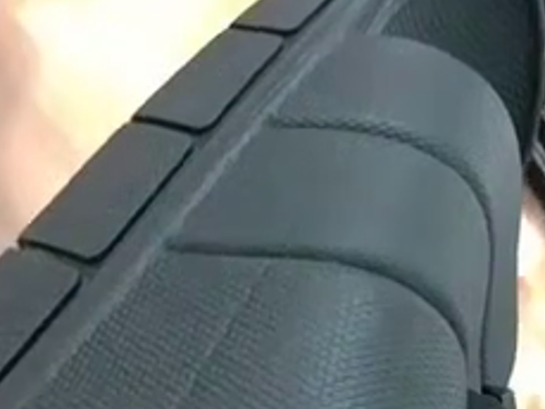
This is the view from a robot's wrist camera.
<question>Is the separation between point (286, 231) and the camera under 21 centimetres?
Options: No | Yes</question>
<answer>Yes</answer>
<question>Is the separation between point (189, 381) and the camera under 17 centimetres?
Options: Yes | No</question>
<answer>Yes</answer>
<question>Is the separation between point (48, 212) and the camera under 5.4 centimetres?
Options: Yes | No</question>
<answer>No</answer>
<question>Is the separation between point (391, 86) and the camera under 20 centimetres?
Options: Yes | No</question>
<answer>Yes</answer>
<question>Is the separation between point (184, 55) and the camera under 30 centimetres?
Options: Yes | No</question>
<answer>No</answer>
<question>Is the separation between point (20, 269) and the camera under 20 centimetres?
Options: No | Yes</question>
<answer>Yes</answer>
